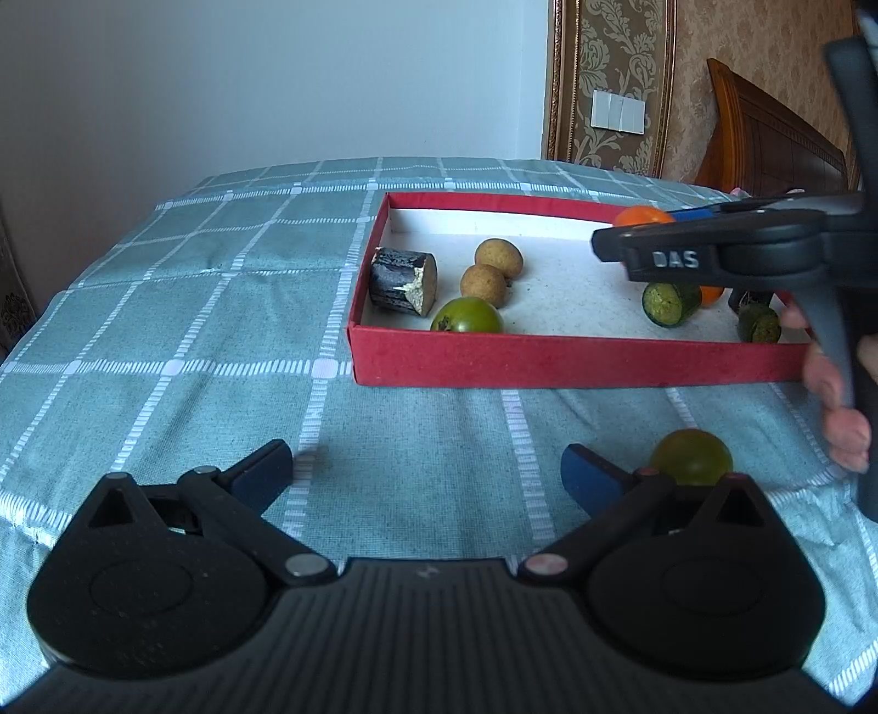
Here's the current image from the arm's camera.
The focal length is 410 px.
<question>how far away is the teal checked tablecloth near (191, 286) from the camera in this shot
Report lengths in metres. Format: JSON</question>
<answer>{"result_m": 0.264}</answer>
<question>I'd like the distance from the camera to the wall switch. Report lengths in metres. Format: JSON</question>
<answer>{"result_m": 0.764}</answer>
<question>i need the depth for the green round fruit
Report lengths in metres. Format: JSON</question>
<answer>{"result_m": 0.176}</answer>
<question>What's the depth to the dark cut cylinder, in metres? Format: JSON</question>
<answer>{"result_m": 0.209}</answer>
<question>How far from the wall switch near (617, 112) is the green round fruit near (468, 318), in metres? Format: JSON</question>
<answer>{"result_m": 0.899}</answer>
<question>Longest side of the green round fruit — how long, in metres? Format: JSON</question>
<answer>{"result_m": 0.029}</answer>
